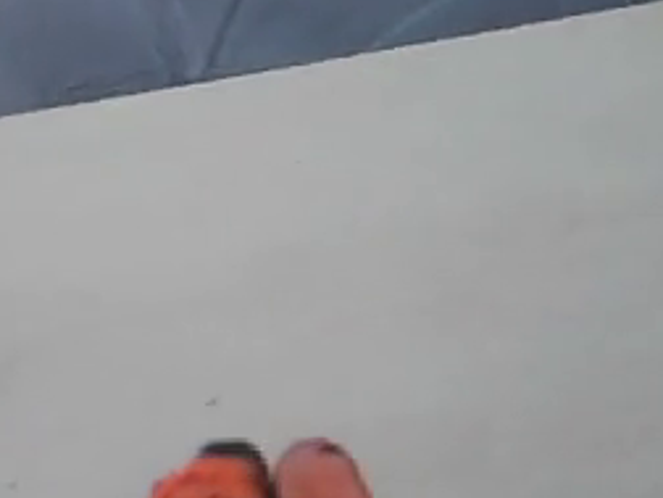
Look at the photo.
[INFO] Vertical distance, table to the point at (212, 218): 0.0 centimeters
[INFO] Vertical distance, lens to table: 38.3 centimeters
